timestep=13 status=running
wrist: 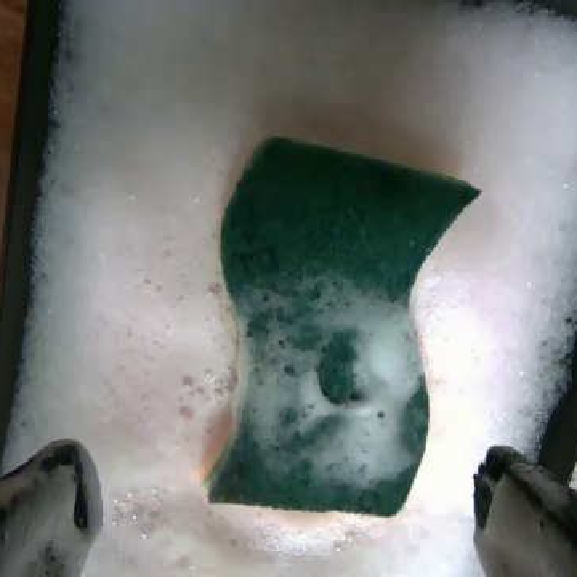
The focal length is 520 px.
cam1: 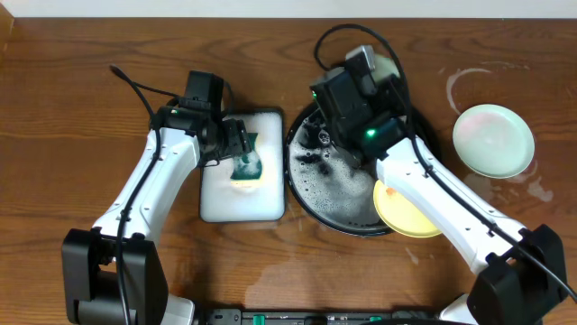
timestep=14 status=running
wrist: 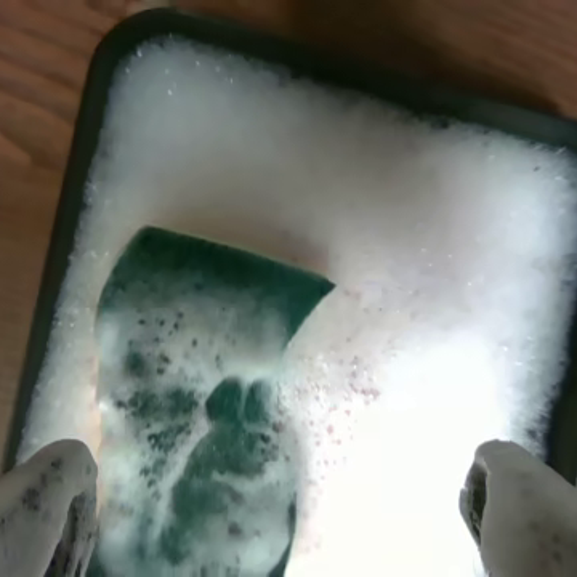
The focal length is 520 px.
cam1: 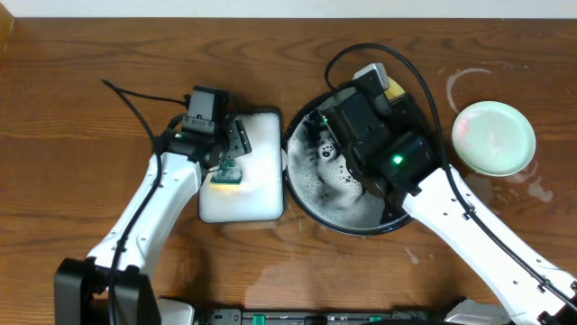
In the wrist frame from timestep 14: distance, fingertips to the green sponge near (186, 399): 2.9 in
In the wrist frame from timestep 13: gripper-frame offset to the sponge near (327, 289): 0.5 in right, 0.2 in up, 2.7 in forward
